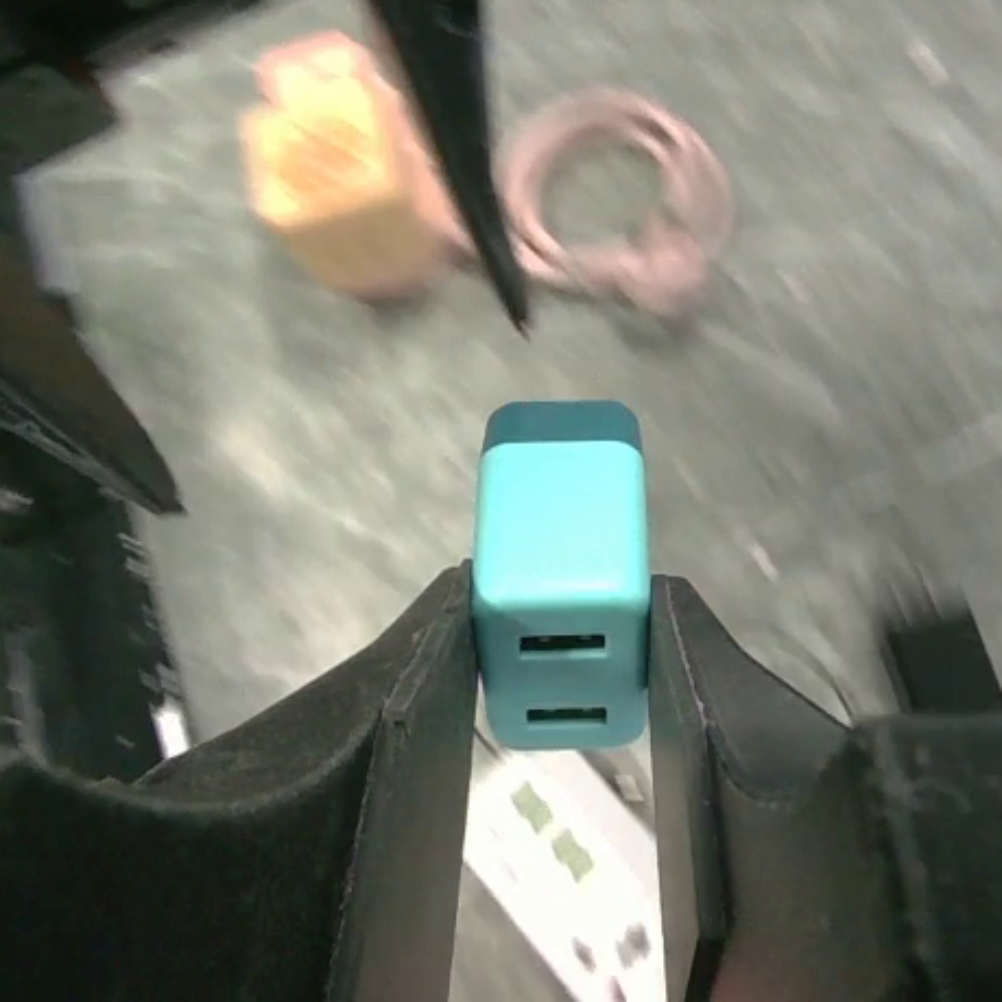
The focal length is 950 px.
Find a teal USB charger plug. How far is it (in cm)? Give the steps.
Location: (562, 494)
Opposite edges: (561, 402), (561, 747)
Apparent size = 747 - 402 = 345 px
Actual size ≈ 5.6 cm
Distance = focal length × actual size / apparent size = 950 × 5.6 / 345 = 15.4 cm
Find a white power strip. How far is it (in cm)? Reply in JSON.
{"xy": [555, 843], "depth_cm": 34.2}
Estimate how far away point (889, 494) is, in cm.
40.4
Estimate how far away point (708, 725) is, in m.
0.084
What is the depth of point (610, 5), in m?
0.488
